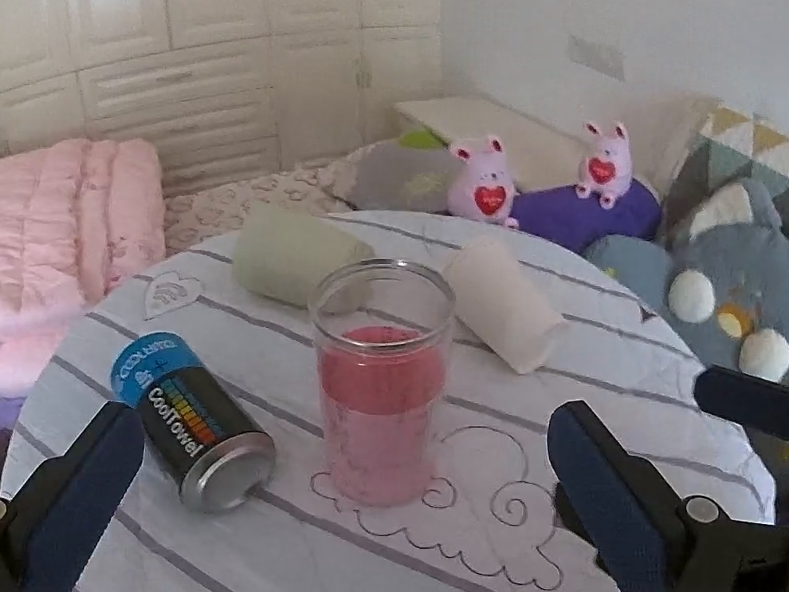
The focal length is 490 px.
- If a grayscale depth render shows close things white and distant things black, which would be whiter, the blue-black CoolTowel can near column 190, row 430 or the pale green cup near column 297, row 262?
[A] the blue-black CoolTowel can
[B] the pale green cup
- A
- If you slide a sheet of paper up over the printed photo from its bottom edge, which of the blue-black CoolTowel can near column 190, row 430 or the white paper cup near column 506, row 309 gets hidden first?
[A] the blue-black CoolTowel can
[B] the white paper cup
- A
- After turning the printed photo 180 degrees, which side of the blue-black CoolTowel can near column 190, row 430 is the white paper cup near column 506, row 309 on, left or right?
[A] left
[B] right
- A
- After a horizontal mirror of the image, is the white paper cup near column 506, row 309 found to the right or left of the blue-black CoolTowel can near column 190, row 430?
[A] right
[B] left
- B
